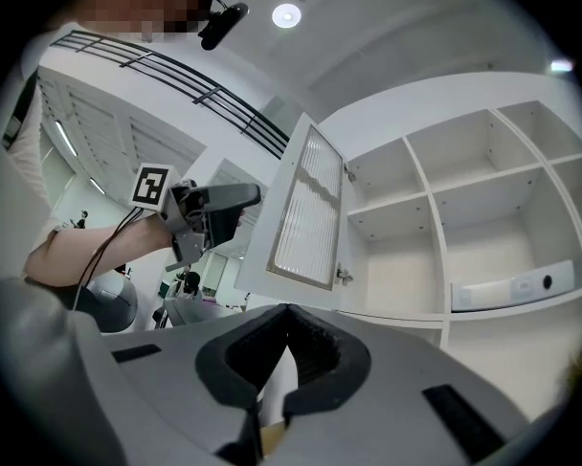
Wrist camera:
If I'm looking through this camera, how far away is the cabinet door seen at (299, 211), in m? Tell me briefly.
Estimated at 0.35 m.
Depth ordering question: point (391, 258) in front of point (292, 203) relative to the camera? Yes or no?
no
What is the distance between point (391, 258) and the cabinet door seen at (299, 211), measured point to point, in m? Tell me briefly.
Straight line: 0.45 m.
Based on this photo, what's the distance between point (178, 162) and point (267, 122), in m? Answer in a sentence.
I'd say 1.56 m.
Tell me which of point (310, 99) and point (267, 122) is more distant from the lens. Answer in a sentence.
Point (310, 99) is farther.
